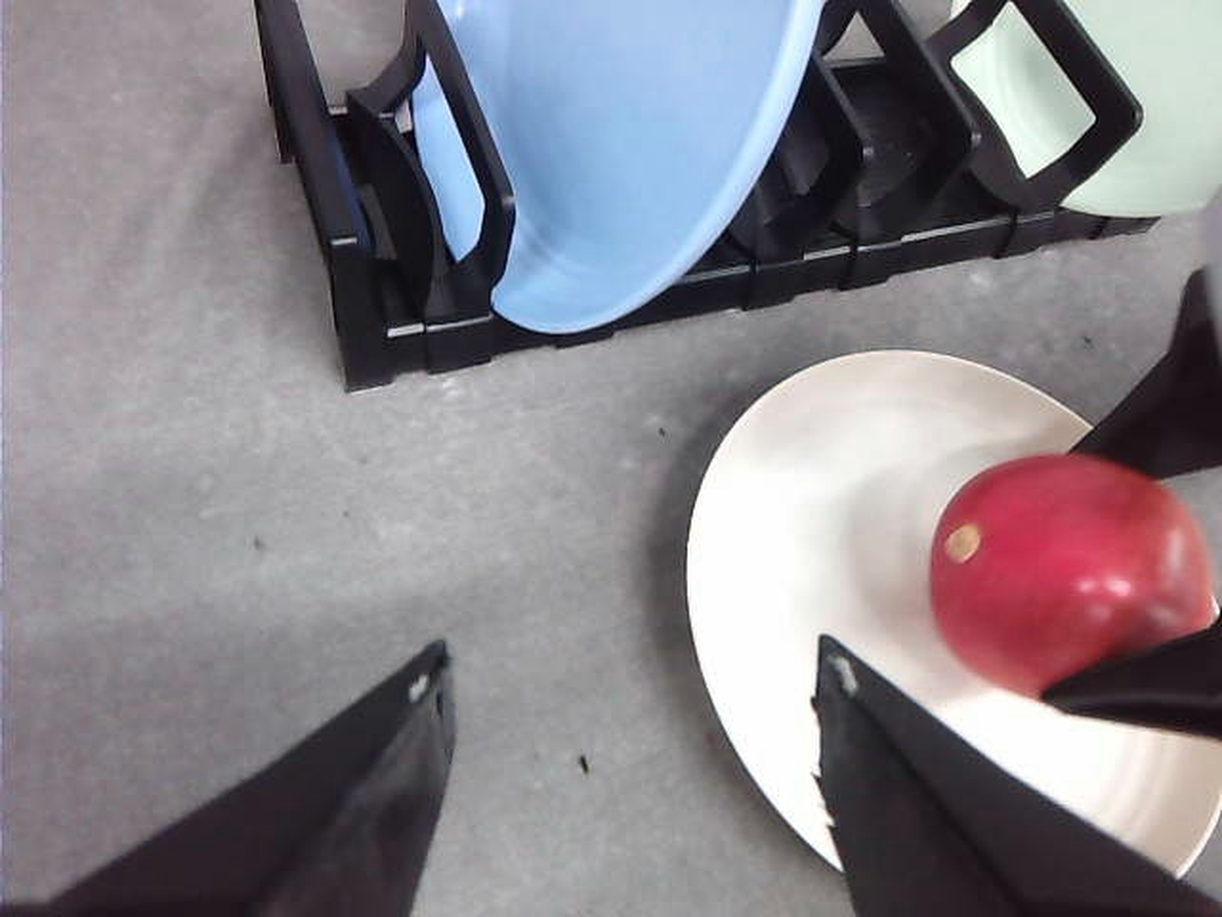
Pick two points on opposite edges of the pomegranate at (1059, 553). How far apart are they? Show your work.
Actual span ≈ 6.6 cm
Opposite edges: (1022, 460), (1102, 660)
Apparent span = sqrt((1102 - 1022)^2 + (660 - 460)^2) = 215 px
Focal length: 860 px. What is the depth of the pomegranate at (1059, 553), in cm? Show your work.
Depth = focal length * actual span / apparent span = 860 * 6.6 / 215 = 26.4 cm
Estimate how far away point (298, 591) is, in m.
0.279
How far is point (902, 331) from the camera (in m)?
0.387
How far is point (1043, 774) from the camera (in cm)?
30.2
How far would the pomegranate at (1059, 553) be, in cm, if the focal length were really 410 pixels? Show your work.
Depth = focal length * actual span / apparent span = 410 * 6.6 / 215 = 12.6 cm
